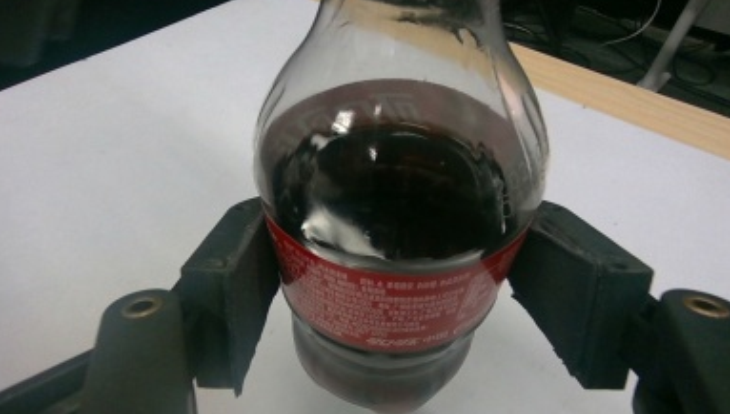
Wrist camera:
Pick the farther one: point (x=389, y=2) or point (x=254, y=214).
Point (x=254, y=214).
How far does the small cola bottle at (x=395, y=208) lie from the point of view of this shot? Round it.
Approximately 0.07 meters.
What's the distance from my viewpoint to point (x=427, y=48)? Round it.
That's 0.06 meters.
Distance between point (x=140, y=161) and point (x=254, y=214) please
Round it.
~0.26 meters
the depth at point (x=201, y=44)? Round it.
The camera is 0.43 meters from point (x=201, y=44).
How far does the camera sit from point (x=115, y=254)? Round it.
Somewhere near 0.25 meters.
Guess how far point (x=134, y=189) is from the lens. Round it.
I'd say 0.29 meters.
